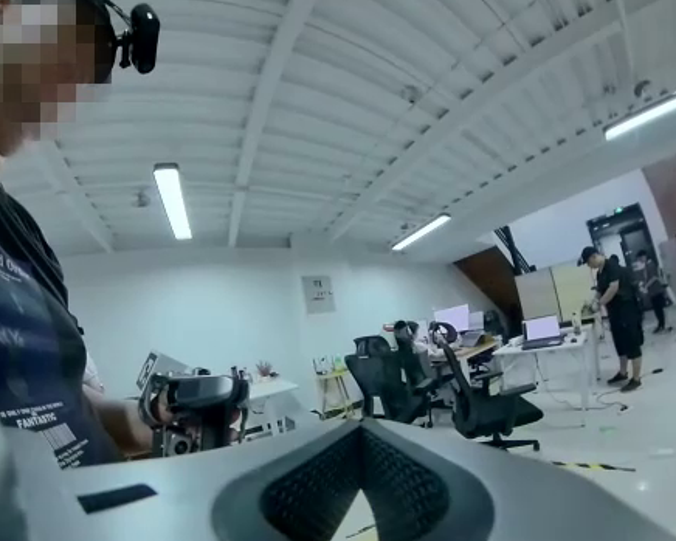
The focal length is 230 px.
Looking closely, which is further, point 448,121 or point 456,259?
point 456,259

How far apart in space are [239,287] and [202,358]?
1.07m

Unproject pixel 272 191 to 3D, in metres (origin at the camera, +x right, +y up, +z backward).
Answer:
(-0.745, 0.904, -2.645)

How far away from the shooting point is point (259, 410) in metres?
2.31

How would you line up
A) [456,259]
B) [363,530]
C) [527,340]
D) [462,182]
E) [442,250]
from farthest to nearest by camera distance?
[456,259] → [442,250] → [462,182] → [527,340] → [363,530]

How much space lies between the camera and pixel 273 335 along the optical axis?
313.0 centimetres

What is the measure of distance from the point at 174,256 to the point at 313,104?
8.578 ft

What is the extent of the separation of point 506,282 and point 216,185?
6470 mm

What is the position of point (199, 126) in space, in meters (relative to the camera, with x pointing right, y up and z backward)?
(-1.107, 1.182, -1.669)

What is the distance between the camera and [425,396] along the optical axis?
5.561ft

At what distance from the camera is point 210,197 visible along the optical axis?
2.52m

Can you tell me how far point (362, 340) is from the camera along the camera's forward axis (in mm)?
1757

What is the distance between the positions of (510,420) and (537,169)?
2.98 meters

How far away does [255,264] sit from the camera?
3.41 meters

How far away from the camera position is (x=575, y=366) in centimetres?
216.8

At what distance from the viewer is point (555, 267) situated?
379.1 centimetres

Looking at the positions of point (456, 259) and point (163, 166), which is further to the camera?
point (456, 259)

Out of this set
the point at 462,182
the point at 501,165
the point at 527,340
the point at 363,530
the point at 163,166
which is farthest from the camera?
the point at 462,182

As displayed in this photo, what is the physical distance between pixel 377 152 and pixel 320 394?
297.7cm

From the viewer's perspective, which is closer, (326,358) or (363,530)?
(363,530)

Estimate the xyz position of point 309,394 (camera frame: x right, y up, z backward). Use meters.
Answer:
(-0.434, -1.733, -3.012)

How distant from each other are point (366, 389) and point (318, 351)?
1.62 metres

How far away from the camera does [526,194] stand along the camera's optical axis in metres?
2.83
